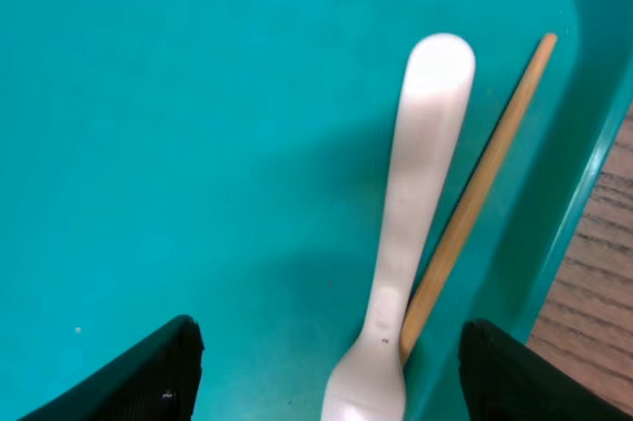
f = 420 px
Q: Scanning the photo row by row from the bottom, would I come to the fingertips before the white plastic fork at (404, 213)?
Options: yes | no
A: yes
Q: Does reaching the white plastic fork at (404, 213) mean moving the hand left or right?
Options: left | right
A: right
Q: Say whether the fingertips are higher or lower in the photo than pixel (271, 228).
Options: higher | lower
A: lower
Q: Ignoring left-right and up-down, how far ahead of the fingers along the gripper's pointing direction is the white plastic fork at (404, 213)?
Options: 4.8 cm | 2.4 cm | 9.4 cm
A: 4.8 cm
